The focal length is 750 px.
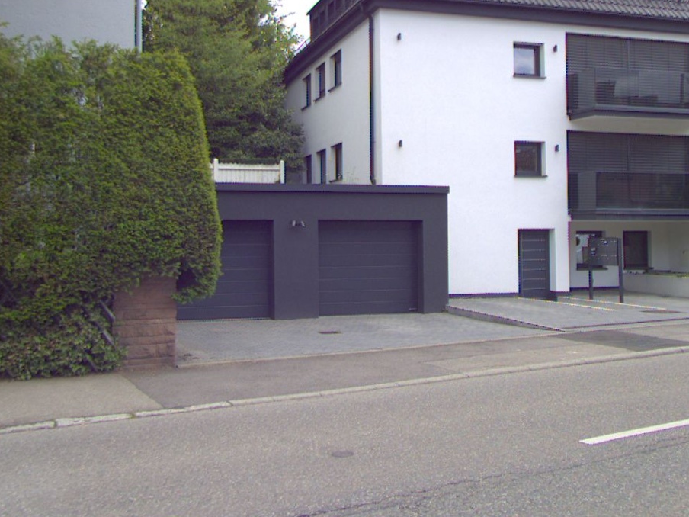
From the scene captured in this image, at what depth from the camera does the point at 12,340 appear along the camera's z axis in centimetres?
768

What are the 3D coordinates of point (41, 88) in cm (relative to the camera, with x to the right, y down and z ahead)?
(-319, -171, 763)

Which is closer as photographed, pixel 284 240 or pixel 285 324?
pixel 285 324

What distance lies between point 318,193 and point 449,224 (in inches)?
201

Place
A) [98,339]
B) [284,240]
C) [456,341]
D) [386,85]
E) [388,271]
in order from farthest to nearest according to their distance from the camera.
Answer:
[386,85]
[388,271]
[284,240]
[456,341]
[98,339]

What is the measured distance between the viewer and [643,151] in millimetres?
22035

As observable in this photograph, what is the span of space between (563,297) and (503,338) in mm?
7515

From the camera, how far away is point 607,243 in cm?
1893

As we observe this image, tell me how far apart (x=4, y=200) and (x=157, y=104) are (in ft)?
6.77

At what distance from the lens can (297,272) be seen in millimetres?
15804

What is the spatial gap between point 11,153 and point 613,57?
1848cm

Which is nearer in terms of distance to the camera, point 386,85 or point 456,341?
point 456,341

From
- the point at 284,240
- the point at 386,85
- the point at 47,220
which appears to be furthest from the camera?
the point at 386,85

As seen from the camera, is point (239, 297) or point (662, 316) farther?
point (239, 297)

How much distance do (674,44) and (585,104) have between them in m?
4.70

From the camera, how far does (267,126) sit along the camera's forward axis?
22.3m

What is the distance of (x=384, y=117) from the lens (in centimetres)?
1911

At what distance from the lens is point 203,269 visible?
8799 mm

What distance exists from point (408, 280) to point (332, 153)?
23.8 feet

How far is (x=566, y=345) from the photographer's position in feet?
35.1

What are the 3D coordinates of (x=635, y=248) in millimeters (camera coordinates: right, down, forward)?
(8885, -299, 23553)

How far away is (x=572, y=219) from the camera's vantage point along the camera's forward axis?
22.5 m

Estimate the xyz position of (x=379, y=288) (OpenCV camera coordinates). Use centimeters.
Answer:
(75, 63, 1676)
